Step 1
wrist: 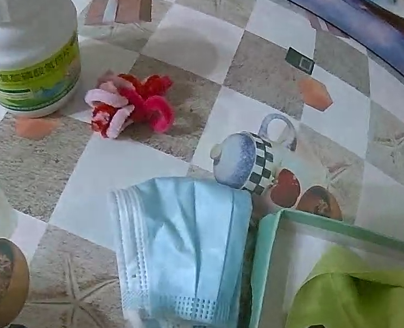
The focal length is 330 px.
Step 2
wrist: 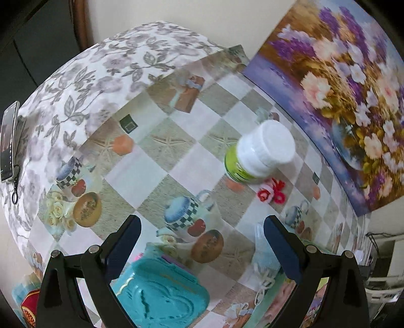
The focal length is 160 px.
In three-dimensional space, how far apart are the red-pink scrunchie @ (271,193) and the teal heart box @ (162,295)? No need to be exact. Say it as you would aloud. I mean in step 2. twenty centimetres
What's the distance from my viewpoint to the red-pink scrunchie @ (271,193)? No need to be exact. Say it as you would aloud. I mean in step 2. twenty-two centimetres
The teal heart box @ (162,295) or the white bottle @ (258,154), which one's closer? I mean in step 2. the teal heart box
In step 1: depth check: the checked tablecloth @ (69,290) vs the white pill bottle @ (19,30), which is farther the checked tablecloth
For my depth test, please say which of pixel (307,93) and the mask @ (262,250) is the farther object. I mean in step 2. pixel (307,93)
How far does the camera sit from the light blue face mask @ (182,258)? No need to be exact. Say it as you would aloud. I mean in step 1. sixteen centimetres
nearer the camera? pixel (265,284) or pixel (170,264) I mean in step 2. pixel (170,264)
